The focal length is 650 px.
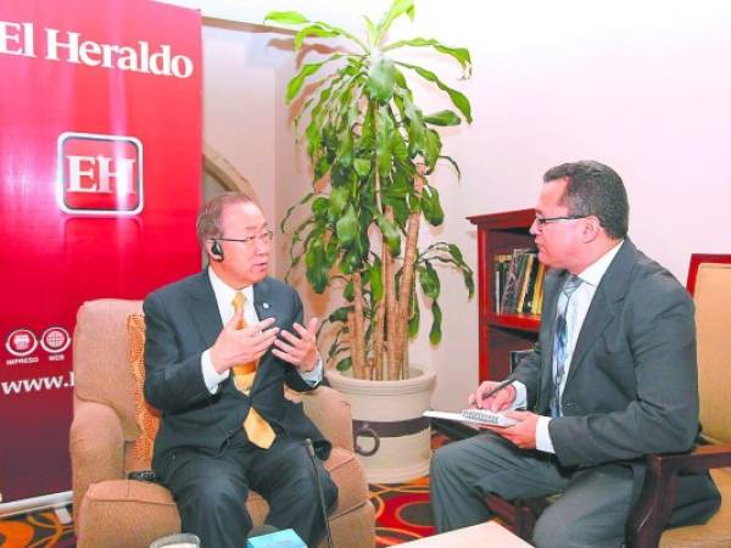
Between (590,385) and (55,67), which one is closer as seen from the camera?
(590,385)

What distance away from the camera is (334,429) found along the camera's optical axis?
2.17 m

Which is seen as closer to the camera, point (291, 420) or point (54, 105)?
point (291, 420)

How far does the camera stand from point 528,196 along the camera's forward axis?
3088 mm

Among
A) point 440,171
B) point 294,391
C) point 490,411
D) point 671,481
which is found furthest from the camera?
point 440,171

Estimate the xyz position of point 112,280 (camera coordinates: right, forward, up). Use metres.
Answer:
(-1.10, 2.84, -0.03)

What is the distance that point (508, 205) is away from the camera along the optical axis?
321cm

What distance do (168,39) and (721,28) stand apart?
218 centimetres

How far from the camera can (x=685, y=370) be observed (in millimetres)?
1531

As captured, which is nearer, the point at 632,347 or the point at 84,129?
the point at 632,347

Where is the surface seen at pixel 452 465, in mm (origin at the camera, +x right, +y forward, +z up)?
(259, 1942, -571)

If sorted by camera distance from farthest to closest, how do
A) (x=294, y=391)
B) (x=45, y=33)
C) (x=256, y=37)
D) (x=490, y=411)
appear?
(x=256, y=37)
(x=45, y=33)
(x=294, y=391)
(x=490, y=411)

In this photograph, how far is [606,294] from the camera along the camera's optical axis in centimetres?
170

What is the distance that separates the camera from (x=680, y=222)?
2.39 m

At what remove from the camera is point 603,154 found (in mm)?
2703

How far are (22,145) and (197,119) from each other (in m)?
0.73

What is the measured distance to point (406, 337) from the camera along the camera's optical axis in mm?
3188

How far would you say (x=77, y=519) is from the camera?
1.79 meters

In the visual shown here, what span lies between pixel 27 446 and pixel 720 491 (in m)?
2.57

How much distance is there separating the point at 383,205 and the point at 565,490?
1.61 m

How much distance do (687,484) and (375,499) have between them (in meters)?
1.60

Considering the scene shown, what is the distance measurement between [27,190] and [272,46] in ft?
10.5

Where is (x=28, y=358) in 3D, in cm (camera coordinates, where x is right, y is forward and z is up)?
(-138, 266, -35)
